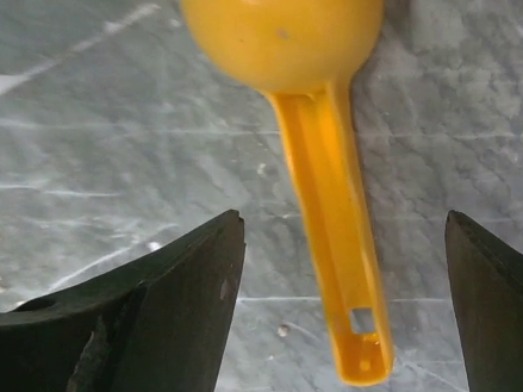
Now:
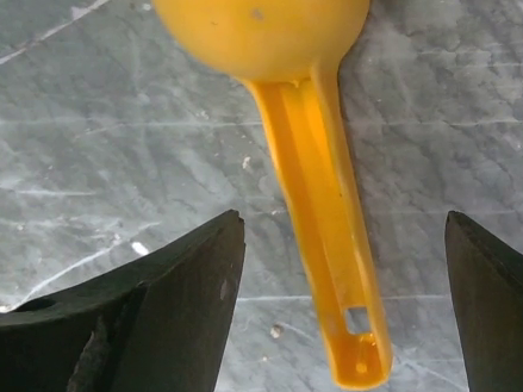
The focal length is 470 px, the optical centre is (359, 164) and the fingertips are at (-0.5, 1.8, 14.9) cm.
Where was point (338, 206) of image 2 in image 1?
[347, 211]
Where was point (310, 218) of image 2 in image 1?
[320, 222]
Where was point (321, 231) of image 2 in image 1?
[329, 235]
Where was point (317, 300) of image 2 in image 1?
[325, 301]
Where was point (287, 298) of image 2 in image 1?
[295, 299]
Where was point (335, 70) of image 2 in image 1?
[347, 85]
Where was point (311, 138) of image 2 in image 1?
[323, 147]
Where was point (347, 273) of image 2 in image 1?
[353, 275]
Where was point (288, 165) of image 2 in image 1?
[301, 171]
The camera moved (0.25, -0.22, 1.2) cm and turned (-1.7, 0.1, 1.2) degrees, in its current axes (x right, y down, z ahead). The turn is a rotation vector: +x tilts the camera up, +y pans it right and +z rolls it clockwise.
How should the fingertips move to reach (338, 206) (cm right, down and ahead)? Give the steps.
In image 1: (347, 211)
Lens distortion: small
Without the rotation = (347, 211) rotated by (1.7, -0.1, -1.2) degrees = (347, 197)
Disparity in x = 347 − 338 = 9 px, too small to triangulate
Estimated depth ≈ 15.2 cm
Right of the camera = (x − centre x) × depth ÷ focal length = (338 − 359) × 15.2 ÷ 470 = -0.7 cm
Down from the camera = (y − centre y) × depth ÷ focal length = (206 − 164) × 15.2 ÷ 470 = 1.4 cm
Offset = (right, down, depth) − fingertips = (-0.7, 1.4, 15.2) − (-0.5, 1.8, 14.9) = (-0.2, -0.4, 0.3) cm
Would closing now pinch that exact spot? maybe
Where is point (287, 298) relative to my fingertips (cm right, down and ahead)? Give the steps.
In image 1: (295, 299)
Lens distortion: small
Without the rotation = (295, 299) rotated by (1.7, -0.1, -1.2) degrees = (297, 285)
Disparity in y = 285 − 298 = -13 px
Pixels from centre = 285 − 164 = 121 px
Depth = (focal length × move down − pixels from centre × move ahead) ÷ disparity = (470 × (-0.22) − 121 × 1.2) ÷ (-13) = (-103.4 − 145.2) ÷ (-13) = -248.6 ÷ (-13) = 19.1 cm
Right of the camera = (x − centre x) × depth ÷ focal length = (287 − 359) × 19.1 ÷ 470 = -2.9 cm
Down from the camera = (y − centre y) × depth ÷ focal length = (298 − 164) × 19.1 ÷ 470 = 5.4 cm
Offset = (right, down, depth) − fingertips = (-2.9, 5.4, 19.1) − (-0.5, 1.8, 14.9) = (-2.4, 3.6, 4.2) cm
Would closing now pinch that exact spot? no
